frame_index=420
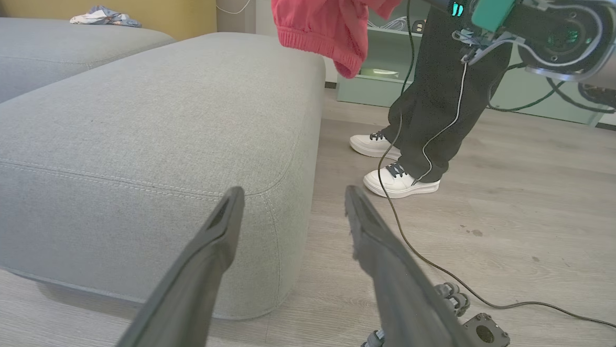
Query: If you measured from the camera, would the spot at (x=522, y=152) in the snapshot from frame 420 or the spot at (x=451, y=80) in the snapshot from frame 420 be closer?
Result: the spot at (x=451, y=80) in the snapshot from frame 420
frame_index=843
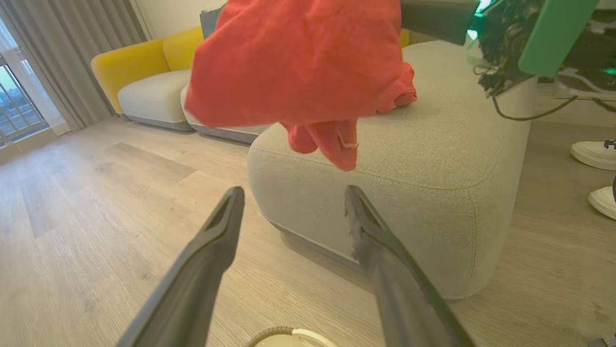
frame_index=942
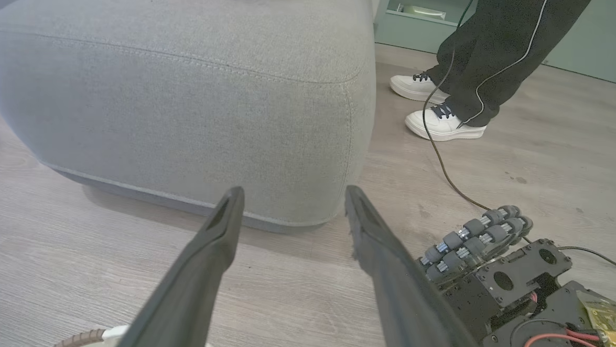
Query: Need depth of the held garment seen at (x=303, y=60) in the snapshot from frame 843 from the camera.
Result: roughly 13.6 cm
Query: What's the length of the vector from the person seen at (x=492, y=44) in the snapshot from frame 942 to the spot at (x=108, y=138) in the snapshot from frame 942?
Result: roughly 85.5 cm
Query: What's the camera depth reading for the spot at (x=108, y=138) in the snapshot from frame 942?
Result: roughly 32.6 cm
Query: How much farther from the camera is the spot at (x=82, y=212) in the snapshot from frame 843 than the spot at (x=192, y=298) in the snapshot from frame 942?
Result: 113.3 cm
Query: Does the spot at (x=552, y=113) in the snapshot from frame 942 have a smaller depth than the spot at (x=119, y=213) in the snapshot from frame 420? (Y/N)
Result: N
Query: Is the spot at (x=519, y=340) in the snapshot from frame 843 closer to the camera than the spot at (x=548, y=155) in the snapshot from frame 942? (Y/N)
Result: Y
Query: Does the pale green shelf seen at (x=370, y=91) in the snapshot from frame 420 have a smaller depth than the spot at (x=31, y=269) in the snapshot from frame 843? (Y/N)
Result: N
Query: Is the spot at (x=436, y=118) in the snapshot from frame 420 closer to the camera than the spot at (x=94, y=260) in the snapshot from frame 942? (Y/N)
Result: N
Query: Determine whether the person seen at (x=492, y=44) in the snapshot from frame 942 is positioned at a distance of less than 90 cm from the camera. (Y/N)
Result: Y
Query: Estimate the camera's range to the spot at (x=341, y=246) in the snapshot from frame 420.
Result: roughly 68.1 cm
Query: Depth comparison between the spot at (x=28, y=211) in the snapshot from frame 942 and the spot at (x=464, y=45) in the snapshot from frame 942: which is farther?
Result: the spot at (x=464, y=45) in the snapshot from frame 942
